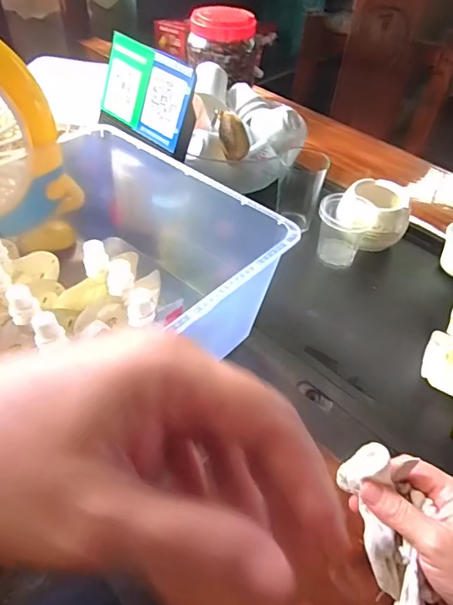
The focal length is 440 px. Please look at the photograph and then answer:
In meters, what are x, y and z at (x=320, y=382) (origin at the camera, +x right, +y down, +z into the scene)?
(0.105, 0.090, 0.501)

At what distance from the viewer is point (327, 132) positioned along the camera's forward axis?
0.864 metres

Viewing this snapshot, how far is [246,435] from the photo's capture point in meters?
0.136

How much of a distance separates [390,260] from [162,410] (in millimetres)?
583

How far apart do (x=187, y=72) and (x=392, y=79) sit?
95.5 centimetres

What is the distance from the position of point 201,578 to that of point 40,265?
34.4 cm

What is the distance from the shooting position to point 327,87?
1.286 metres

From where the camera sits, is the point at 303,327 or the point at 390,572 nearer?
the point at 390,572

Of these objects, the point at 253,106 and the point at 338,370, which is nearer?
the point at 338,370

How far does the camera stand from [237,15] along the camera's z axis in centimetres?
79.0

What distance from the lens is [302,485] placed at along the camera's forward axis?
138 mm

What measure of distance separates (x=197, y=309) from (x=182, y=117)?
0.917 ft

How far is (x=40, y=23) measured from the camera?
1298 mm

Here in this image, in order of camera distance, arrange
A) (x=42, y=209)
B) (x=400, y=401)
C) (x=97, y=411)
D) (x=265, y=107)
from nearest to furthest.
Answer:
(x=97, y=411) → (x=400, y=401) → (x=42, y=209) → (x=265, y=107)

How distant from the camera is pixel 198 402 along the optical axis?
13.1 centimetres

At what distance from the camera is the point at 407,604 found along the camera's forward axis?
0.296 m

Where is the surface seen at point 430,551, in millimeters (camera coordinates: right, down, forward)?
(134, 164, 293)

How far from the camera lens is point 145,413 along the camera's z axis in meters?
0.127

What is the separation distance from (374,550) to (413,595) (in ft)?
0.110

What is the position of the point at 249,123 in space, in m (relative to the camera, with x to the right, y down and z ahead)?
(0.037, -0.284, 0.707)

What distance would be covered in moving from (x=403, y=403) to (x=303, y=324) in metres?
0.144

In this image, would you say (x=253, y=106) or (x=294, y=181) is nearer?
(x=294, y=181)

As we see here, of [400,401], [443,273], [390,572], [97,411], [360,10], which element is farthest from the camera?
[360,10]
